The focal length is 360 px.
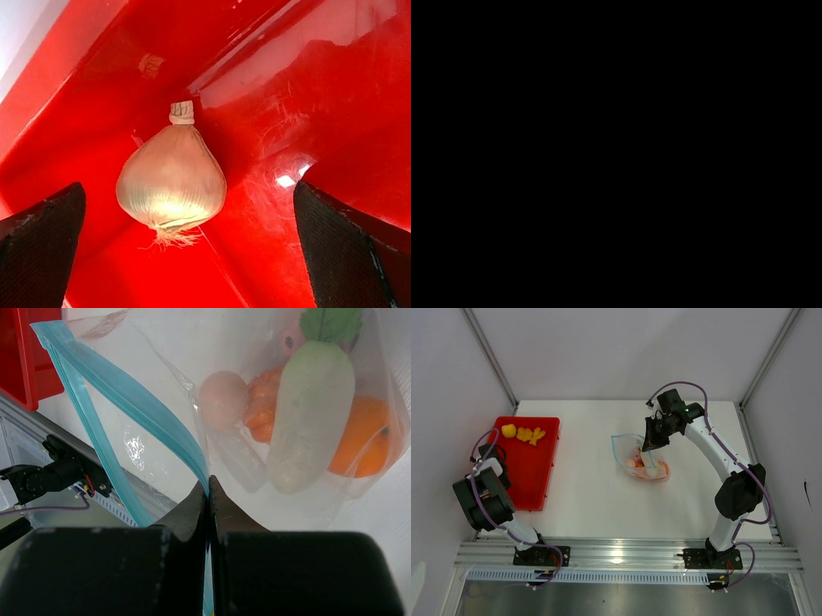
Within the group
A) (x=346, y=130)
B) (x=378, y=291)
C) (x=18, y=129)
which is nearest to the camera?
(x=378, y=291)

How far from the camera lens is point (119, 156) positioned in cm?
16.4

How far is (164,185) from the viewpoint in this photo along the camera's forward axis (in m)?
0.13

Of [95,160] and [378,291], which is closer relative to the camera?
[378,291]

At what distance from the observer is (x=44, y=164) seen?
13.9 centimetres

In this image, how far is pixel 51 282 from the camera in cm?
11.3

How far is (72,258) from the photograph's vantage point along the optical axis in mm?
133

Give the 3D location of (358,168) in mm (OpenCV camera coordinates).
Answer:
(57, 5, 137)

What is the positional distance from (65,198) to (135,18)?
6.9 cm

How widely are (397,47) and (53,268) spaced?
0.13 m

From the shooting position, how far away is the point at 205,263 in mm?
175

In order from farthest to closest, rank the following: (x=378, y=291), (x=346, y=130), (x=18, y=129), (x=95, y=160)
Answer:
(x=95, y=160)
(x=346, y=130)
(x=18, y=129)
(x=378, y=291)

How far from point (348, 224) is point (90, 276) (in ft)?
0.31

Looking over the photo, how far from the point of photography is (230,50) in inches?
5.62

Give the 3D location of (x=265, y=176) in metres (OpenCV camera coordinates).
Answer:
(0.025, 0.009, 0.156)

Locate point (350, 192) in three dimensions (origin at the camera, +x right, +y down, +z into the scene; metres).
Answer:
(0.056, 0.015, 0.142)

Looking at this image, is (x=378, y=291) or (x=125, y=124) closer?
(x=378, y=291)

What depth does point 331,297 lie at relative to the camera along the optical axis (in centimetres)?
11.2

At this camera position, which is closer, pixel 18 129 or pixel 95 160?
pixel 18 129

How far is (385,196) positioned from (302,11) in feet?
0.24

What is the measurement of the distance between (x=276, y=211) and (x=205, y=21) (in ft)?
0.28

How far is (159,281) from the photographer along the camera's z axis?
155mm

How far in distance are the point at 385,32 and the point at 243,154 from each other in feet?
0.23
